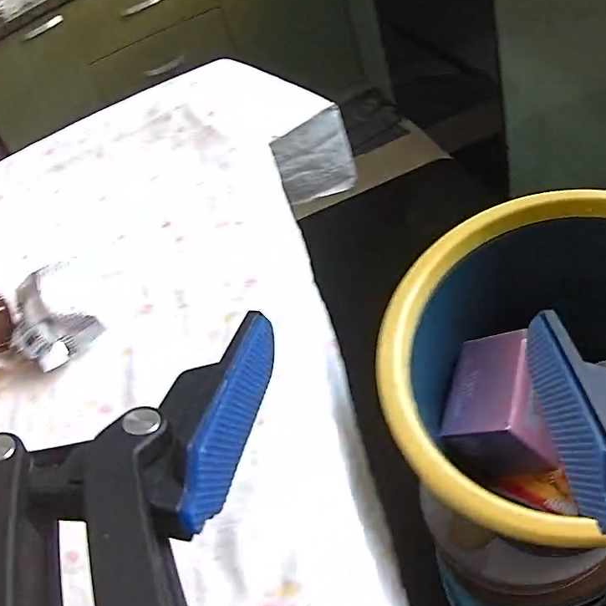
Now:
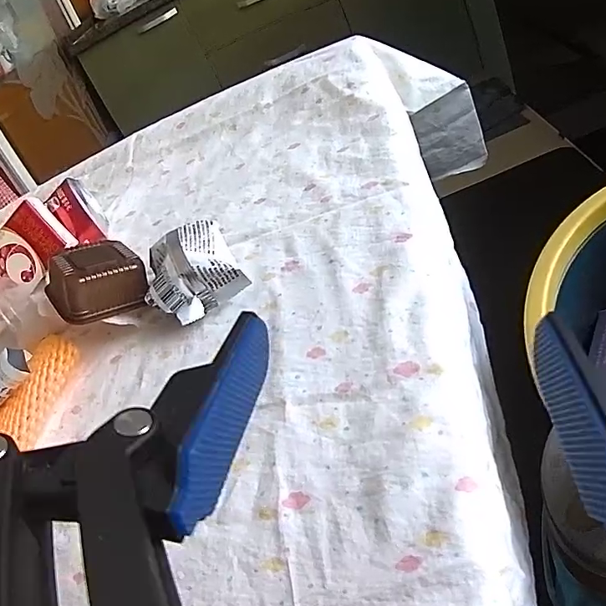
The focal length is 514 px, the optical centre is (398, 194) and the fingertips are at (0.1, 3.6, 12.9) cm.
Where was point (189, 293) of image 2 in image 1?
[51, 338]
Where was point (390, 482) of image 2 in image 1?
[244, 534]
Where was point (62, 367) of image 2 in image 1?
out of view
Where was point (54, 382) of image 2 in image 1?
out of view
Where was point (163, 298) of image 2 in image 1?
[27, 343]
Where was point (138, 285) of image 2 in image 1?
[3, 328]
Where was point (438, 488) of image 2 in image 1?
[290, 540]
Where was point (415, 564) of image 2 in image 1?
out of view
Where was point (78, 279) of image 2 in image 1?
out of view
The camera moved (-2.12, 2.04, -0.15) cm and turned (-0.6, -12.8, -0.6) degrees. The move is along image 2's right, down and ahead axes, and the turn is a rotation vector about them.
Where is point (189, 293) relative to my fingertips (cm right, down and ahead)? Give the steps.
Match in image 1: (51, 338)
Lens distortion: too large to triangulate
Depth ≈ 27.4 cm
Right of the camera ≈ -12.0 cm
Down from the camera ≈ 5.7 cm
From the fingertips = (right, down, depth) − fingertips = (-12.0, 5.7, 27.4) − (0.1, 3.6, 12.9) = (-12.1, 2.1, 14.5) cm
Would closing now pinch that exact spot? no
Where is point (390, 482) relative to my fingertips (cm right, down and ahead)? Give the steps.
Match in image 1: (244, 534)
Lens distortion: too large to triangulate
Depth ≈ 17.4 cm
Right of the camera ≈ -0.3 cm
Down from the camera ≈ 11.0 cm
From the fingertips = (right, down, depth) − fingertips = (-0.3, 11.0, 17.4) − (0.1, 3.6, 12.9) = (-0.4, 7.4, 4.5) cm
Would closing now pinch that exact spot? no
